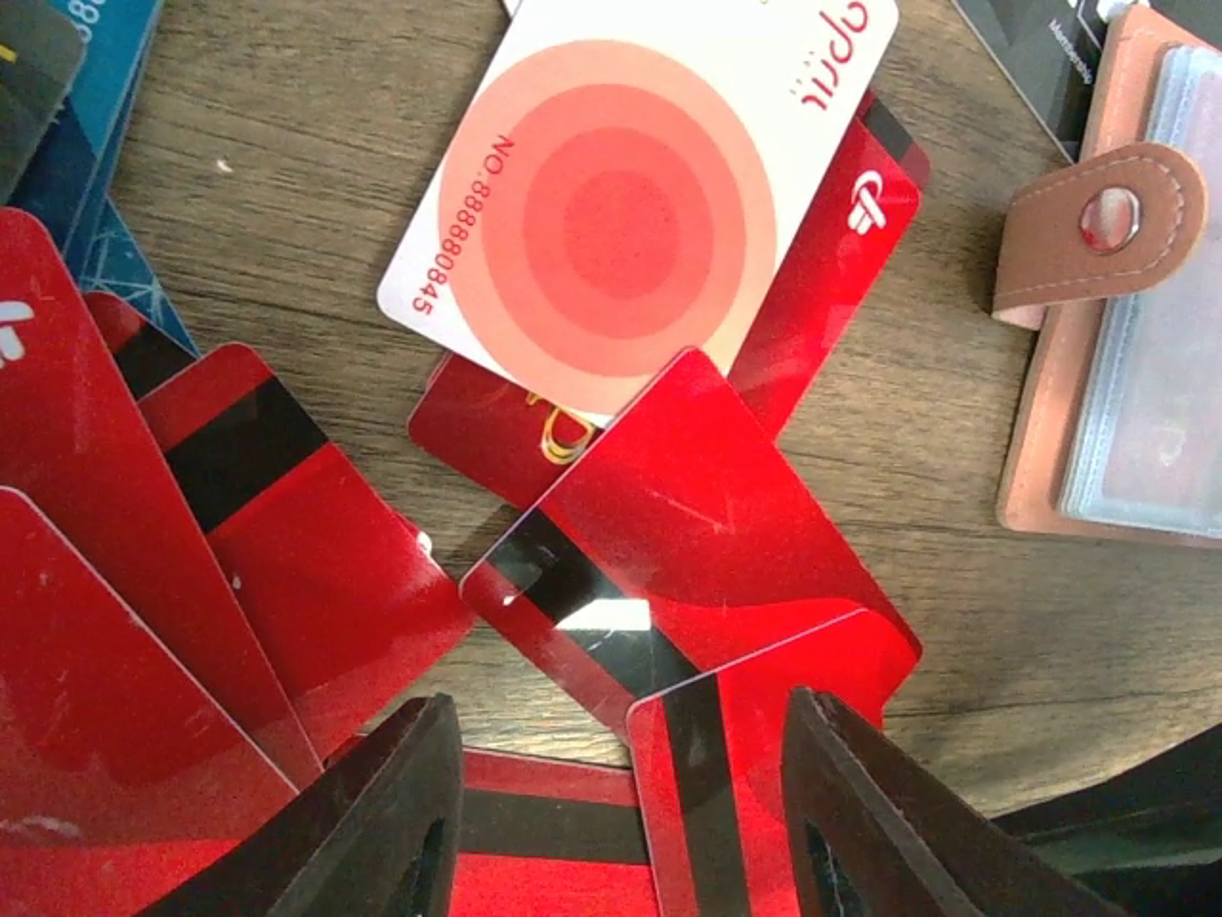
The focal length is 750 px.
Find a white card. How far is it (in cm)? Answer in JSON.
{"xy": [631, 172], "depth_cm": 11.1}
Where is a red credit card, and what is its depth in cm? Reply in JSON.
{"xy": [79, 449], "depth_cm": 8.5}
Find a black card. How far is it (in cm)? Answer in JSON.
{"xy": [41, 39], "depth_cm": 7.9}
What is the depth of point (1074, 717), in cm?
18.0
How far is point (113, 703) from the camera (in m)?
0.093
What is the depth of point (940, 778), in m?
0.165
